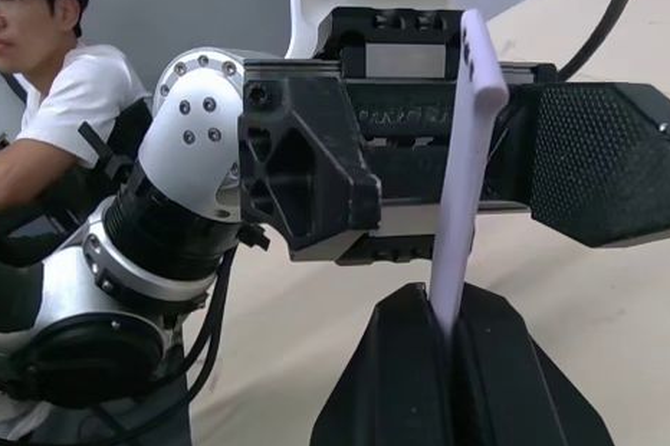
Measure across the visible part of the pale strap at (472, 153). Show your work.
Real span ~ 4.1 cm
Edge pixels: (449, 340), (487, 32)
Apparent span = sqrt((487 - 449)**2 + (340 - 32)**2) = 310 px
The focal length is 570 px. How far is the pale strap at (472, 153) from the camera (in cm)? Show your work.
Depth = focal length * real span / apparent span = 570 * 4.1 / 310 = 7.5 cm
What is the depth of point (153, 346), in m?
0.29
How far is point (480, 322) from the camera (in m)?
0.07
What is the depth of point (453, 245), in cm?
7.4
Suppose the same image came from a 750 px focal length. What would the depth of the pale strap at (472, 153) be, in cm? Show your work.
Depth = focal length * real span / apparent span = 750 * 4.1 / 310 = 9.9 cm
